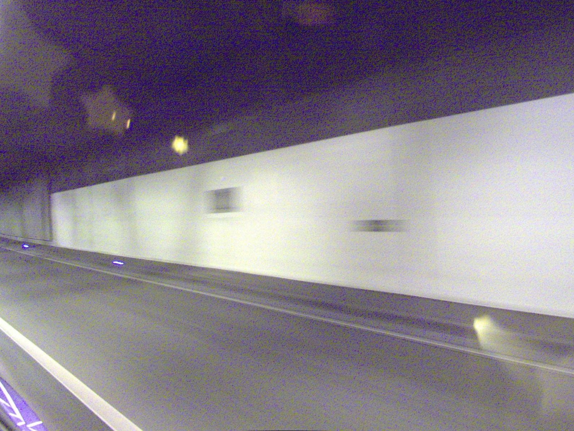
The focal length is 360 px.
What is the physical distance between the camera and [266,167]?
7.87 meters

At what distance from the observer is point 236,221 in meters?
8.59

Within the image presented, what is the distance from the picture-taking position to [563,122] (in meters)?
4.40

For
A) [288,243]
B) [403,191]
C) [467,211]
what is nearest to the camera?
[467,211]

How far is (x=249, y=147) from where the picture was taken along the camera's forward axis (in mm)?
8250

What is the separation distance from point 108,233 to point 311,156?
10.1 m

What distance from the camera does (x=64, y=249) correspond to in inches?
692

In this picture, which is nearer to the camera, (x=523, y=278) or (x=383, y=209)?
(x=523, y=278)

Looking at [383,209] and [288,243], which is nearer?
[383,209]

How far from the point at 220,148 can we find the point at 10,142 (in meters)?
12.1

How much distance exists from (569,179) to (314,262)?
13.7 feet

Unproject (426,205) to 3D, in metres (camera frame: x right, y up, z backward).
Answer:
(2.16, 0.15, -5.54)

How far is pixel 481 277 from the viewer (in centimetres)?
502

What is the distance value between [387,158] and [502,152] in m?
1.67

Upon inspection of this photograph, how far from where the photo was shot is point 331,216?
6724 mm

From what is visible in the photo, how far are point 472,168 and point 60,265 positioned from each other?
13256 mm

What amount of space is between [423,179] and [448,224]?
78 cm

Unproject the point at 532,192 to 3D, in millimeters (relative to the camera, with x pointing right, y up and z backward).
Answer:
(3211, 291, -4651)

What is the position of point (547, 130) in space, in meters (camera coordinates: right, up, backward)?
(3.29, 1.04, -4.49)

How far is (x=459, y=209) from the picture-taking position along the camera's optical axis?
5227 millimetres

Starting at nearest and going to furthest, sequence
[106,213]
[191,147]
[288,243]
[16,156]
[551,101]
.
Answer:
[551,101] < [288,243] < [191,147] < [106,213] < [16,156]

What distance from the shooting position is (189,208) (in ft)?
32.6

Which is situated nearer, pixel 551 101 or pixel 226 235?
pixel 551 101
